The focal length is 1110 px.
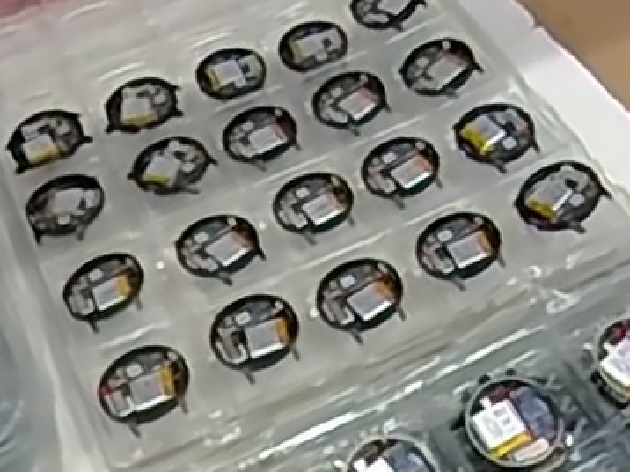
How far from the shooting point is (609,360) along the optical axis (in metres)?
0.53

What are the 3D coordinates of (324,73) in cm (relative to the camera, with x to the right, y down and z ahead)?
(0.6, -10.2, 69.7)

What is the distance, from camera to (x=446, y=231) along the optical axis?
1.931ft

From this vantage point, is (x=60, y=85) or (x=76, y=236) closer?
(x=76, y=236)

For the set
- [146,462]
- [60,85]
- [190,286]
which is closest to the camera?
[146,462]

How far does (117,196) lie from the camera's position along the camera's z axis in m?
0.64

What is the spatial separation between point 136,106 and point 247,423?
0.818 feet

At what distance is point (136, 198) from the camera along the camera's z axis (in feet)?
2.10

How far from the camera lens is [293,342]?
0.55 m

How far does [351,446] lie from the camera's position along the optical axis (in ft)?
1.70

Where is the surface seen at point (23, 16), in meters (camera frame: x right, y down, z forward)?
(-0.203, -0.153, 0.776)

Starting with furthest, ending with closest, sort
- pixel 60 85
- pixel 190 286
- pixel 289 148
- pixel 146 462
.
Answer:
pixel 60 85
pixel 289 148
pixel 190 286
pixel 146 462

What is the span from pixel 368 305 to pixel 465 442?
0.09 metres

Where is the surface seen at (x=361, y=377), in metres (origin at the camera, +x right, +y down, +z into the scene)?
(0.023, 0.068, 0.536)

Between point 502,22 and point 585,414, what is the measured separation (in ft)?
1.08

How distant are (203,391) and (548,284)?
0.587ft

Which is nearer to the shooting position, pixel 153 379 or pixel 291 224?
pixel 153 379

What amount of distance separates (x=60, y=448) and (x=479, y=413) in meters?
0.21

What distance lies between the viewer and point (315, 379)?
0.54 metres

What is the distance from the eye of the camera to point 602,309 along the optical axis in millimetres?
565

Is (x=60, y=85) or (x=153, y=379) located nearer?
(x=153, y=379)

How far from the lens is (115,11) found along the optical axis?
0.77 metres
